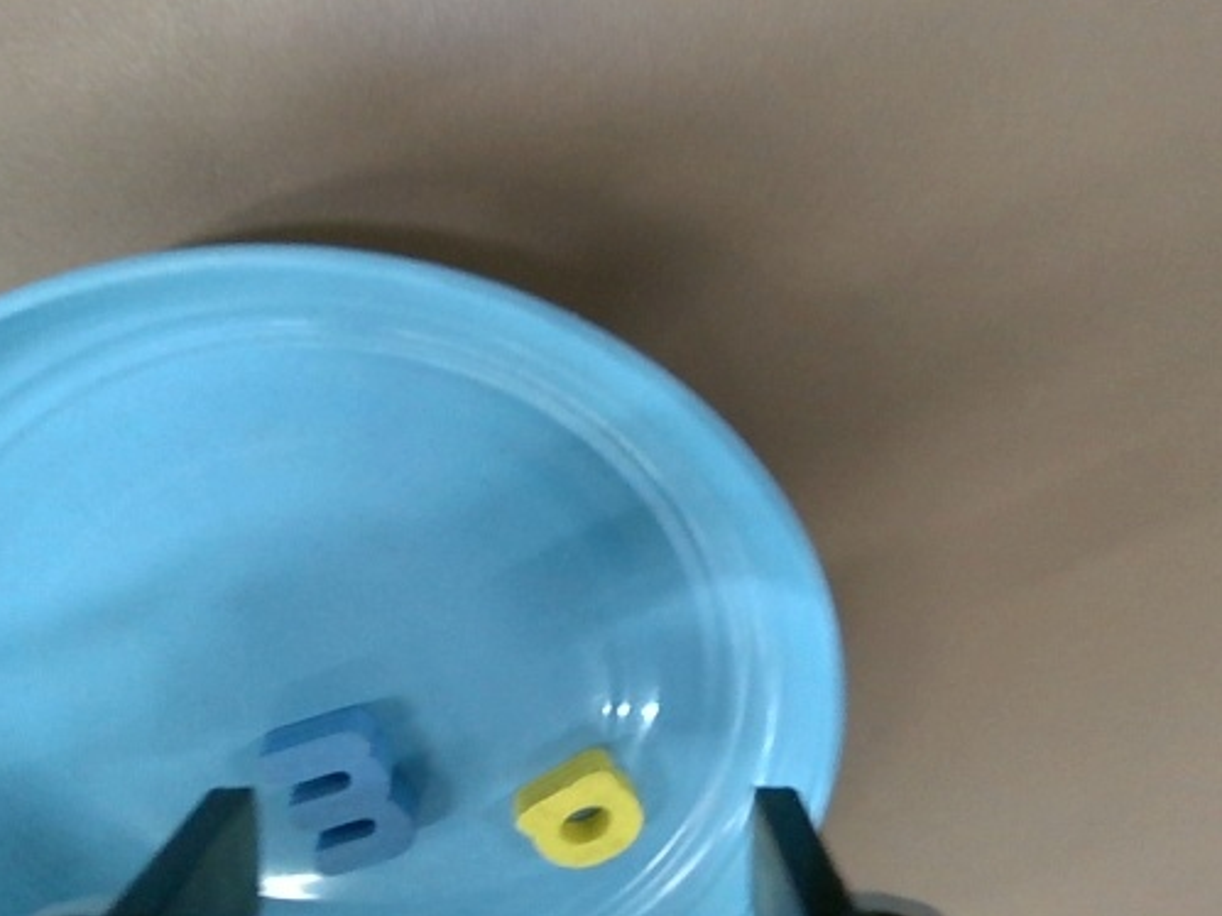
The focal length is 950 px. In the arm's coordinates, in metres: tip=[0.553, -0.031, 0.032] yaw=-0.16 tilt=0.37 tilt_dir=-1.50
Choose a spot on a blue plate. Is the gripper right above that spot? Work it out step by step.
Blue plate: at (170, 508)
Spot straight below the gripper: (500, 689)
Offset right in the image ≈ -0.058 m
Offset up in the image ≈ 0.045 m
Image right, in the arm's axes = (cos(yaw), sin(yaw)) = (cos(-0.16), sin(-0.16)) = (0.987, -0.159)
Image up, in the arm's axes = (-sin(yaw), cos(yaw)) = (0.159, 0.987)
Move = offset right * image right + offset up * image up = -0.058 * (0.987, -0.159) + 0.045 * (0.159, 0.987) = (-0.050, 0.054) m
Target = tip + move = (0.553, -0.031) + (-0.050, 0.054) = (0.503, 0.023) m
Length of the move = sqrt((-0.050)^2 + 0.054^2) = 0.074 m
Lined up (within 0.02 m)? 0.074 >= 0.02, so no
